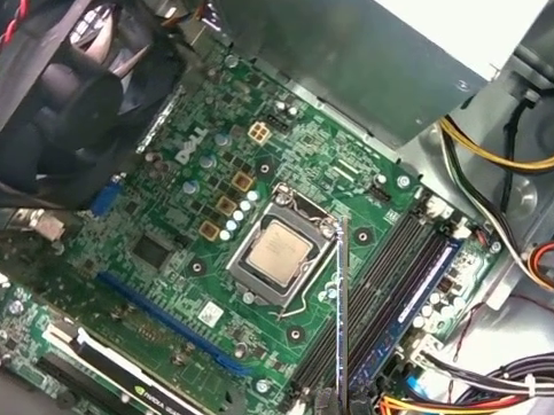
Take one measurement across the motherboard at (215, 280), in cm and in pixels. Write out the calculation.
Real size: about 25.3 cm
Edges: (60, 405), (377, 151)
Size in pixels = sqrt((377 - 60)^2 + (405 - 151)^2) = 406 px
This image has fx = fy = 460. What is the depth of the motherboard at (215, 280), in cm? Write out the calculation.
Depth = focal length * real size / size in pixels = 460 * 25.3 / 406 = 28.7 cm
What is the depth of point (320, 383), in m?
0.286
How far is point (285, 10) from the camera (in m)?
0.200
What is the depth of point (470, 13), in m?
0.146
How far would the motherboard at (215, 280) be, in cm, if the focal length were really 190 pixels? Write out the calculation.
Depth = focal length * real size / size in pixels = 190 * 25.3 / 406 = 11.8 cm
